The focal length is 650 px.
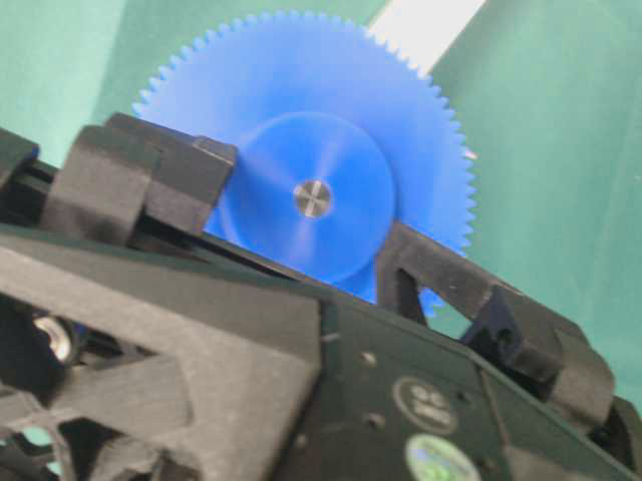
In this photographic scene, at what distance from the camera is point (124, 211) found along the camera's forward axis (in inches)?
4.42

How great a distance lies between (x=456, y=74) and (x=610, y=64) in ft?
0.211

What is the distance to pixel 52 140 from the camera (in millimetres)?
262

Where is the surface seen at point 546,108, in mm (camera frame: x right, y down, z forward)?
(95, -58, 269)

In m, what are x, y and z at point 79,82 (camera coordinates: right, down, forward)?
(-0.095, -0.067, 0.262)

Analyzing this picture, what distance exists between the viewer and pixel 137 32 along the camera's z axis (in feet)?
0.858

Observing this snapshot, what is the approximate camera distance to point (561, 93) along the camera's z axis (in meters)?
0.269

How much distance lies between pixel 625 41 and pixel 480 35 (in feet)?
0.198

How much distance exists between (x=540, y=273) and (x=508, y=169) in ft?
0.150

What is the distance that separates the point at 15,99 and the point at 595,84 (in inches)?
9.31

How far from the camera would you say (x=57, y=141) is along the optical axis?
0.262 m

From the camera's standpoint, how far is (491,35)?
0.874ft

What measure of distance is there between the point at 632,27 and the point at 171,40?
0.189 metres

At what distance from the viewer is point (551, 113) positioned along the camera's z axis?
26.9cm

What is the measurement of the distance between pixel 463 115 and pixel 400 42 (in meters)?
0.040

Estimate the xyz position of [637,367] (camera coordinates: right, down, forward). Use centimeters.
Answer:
(13.7, 5.1, 27.8)

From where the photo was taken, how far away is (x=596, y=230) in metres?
0.273

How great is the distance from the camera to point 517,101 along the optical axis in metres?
0.268
